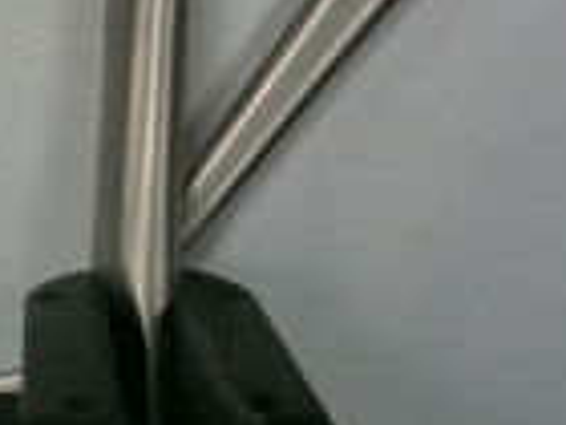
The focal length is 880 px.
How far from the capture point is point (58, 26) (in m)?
0.109

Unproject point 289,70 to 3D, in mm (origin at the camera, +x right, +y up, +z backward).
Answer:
(0, 17, -112)

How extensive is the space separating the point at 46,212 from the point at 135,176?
0.022 metres

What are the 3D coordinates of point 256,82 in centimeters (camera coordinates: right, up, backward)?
(-0.4, 1.6, -11.1)

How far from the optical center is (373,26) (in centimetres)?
11.4

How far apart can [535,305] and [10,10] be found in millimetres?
75

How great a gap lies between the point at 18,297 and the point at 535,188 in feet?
0.213

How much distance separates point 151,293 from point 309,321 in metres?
0.030

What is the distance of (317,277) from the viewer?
0.114 m

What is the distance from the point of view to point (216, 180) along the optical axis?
10.8cm

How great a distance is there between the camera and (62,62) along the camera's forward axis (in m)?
0.109

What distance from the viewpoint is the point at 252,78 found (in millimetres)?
112

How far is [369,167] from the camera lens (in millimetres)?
115

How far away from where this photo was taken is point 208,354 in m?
0.080

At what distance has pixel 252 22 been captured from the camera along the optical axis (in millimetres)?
112

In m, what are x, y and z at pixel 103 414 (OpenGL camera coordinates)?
(-0.015, -0.016, -0.070)
